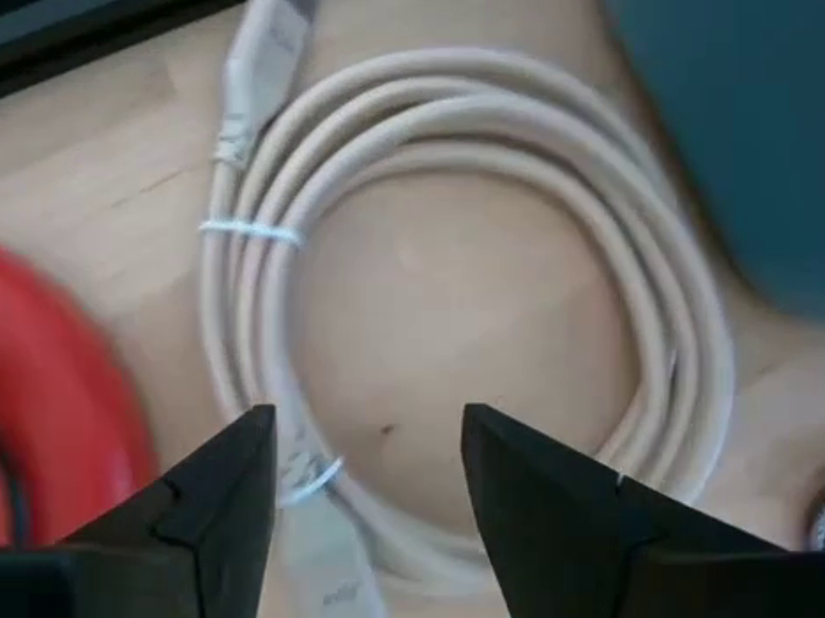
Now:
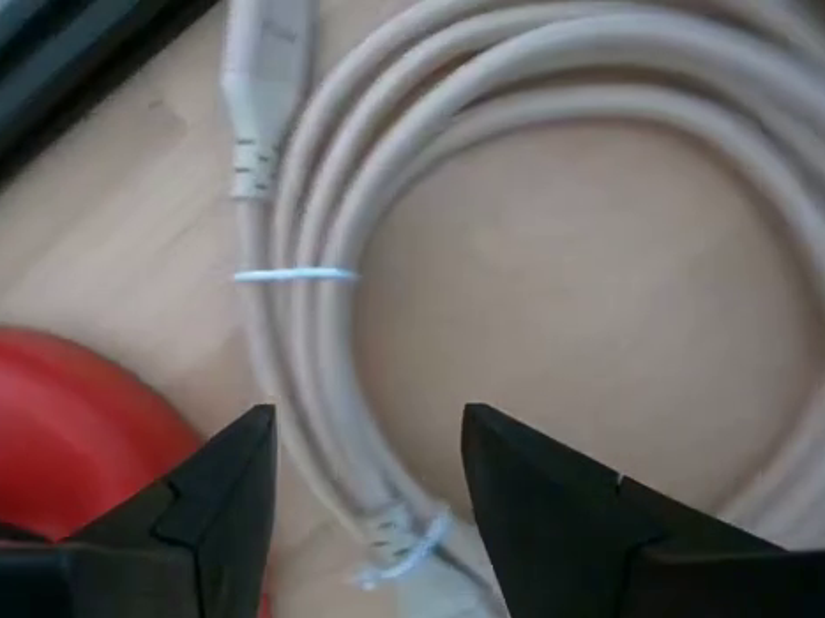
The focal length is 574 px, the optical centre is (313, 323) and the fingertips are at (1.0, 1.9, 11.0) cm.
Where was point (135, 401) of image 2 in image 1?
[81, 317]
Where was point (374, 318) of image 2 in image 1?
[308, 290]
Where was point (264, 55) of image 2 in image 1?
[265, 55]
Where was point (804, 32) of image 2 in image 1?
[638, 146]
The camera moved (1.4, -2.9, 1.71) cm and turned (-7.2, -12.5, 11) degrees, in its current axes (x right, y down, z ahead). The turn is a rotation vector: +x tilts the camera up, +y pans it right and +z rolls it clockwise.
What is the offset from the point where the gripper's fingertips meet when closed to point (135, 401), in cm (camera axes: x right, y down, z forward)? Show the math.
Match in image 1: (81, 317)
Lens distortion: small
With the camera's turn undone = (81, 317) rotated by (7.2, 12.5, -11) degrees = (212, 278)
Disparity in y = 278 − 401 = -123 px
Pixels from centre = 278 − 323 = -45 px
Depth = (focal length × move down − pixels from centre × move ahead) / disparity = (574 × (-2.9) − (-45) × 1.71) / (-123) = (-1664.6 − (-76.95)) / (-123) = -1587.65 / (-123) = 12.9 cm
Right of the camera = (x − centre x) × depth / focal length = (135 − 313) × 12.9 / 574 = -4.0 cm
Down from the camera = (y − centre y) × depth / focal length = (401 − 323) × 12.9 / 574 = 1.8 cm
Offset = (right, down, depth) − fingertips = (-4.0, 1.8, 12.9) − (1.0, 1.9, 11.0) = (-5.0, -0.1, 1.9) cm
Between the fingers? no
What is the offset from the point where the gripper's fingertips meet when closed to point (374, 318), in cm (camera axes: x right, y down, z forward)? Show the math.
Match in image 1: (308, 290)
Lens distortion: small
With the camera's turn undone = (308, 290) rotated by (7.2, 12.5, -11) degrees = (422, 205)
Disparity in y = 205 − 318 = -113 px
Pixels from centre = 205 − 323 = -118 px
Depth = (focal length × move down − pixels from centre × move ahead) / disparity = (574 × (-2.9) − (-118) × 1.71) / (-113) = (-1664.6 − (-201.78)) / (-113) = -1462.82 / (-113) = 12.9 cm
Right of the camera = (x − centre x) × depth / focal length = (374 − 313) × 12.9 / 574 = 1.4 cm
Down from the camera = (y − centre y) × depth / focal length = (318 − 323) × 12.9 / 574 = -0.1 cm
Offset = (right, down, depth) − fingertips = (1.4, -0.1, 12.9) − (1.0, 1.9, 11.0) = (0.4, -2.0, 1.9) cm
Between the fingers? no
